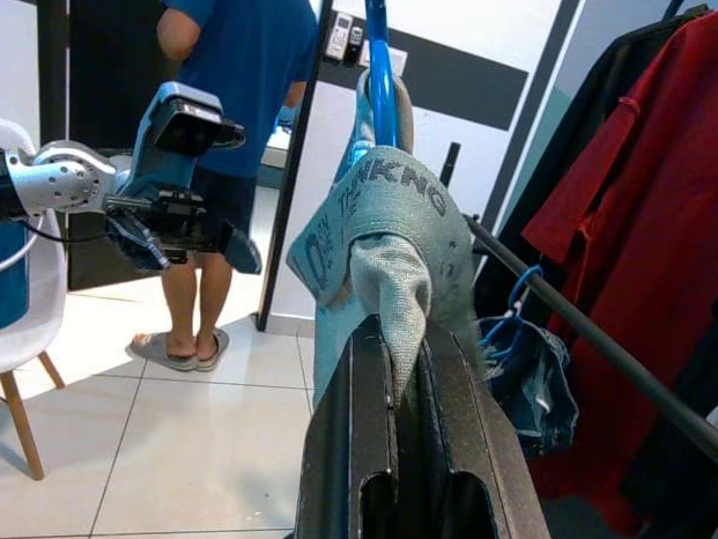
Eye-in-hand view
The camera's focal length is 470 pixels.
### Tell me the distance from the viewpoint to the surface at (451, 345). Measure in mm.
Estimated at 84 mm.

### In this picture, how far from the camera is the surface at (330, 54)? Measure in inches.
The camera is 55.8 in from the surface at (330, 54).

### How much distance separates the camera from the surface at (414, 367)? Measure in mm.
Approximately 80 mm.

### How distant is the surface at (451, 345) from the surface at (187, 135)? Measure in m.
They're about 0.322 m apart.

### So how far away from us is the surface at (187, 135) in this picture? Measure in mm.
It's roughly 348 mm from the lens.

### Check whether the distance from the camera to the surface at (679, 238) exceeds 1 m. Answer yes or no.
No.

